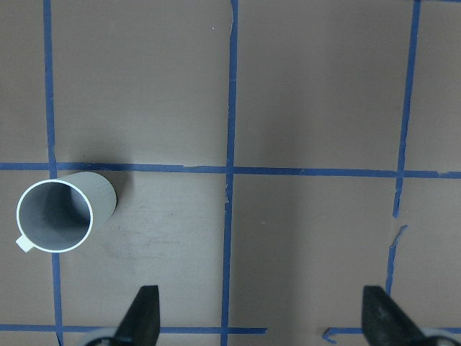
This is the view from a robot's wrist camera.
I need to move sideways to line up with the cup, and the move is 243 millimetres left.
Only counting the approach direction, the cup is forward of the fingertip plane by 281 millimetres.
